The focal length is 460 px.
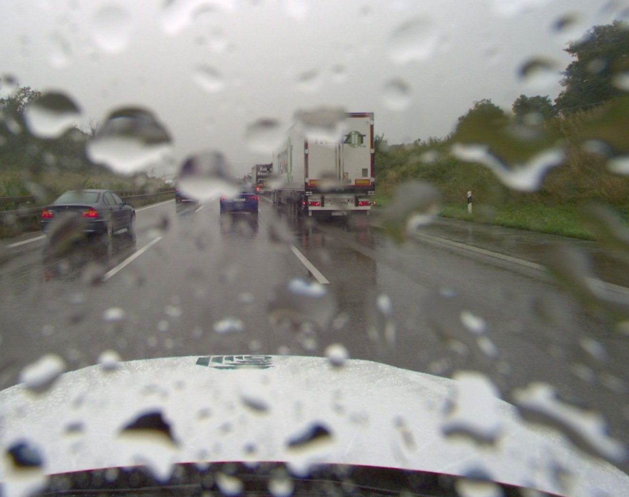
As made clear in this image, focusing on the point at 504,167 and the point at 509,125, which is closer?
the point at 504,167

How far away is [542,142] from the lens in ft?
85.8

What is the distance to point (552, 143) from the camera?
83.6ft

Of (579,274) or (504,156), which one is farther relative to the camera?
(504,156)

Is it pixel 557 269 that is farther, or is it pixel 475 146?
pixel 475 146

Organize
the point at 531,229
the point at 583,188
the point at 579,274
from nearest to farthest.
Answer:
the point at 579,274
the point at 531,229
the point at 583,188

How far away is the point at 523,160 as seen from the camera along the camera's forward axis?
83.8 ft

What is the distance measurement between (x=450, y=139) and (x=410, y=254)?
2643cm

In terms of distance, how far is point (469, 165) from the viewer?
31421 mm

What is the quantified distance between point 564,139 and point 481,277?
21.7m

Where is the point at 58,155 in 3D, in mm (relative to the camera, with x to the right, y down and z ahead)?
(-6509, -2265, 10580)

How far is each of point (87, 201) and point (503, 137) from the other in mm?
26562

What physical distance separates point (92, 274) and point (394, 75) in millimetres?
12140

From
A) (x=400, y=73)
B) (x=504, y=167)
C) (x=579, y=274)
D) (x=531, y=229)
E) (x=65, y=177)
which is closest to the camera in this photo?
(x=579, y=274)

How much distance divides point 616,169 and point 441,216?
6.06 meters

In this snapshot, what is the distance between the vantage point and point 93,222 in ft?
35.9

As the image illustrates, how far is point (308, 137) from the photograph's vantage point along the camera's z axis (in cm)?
1692

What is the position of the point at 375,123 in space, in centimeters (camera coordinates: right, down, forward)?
(207, -451, 1704)

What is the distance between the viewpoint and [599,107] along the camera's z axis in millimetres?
25821

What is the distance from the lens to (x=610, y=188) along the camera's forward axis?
56.6 feet

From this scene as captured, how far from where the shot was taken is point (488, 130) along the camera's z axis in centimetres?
3539

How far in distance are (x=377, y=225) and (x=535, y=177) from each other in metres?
8.79

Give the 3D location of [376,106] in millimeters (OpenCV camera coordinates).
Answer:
(2130, -5125, 17049)
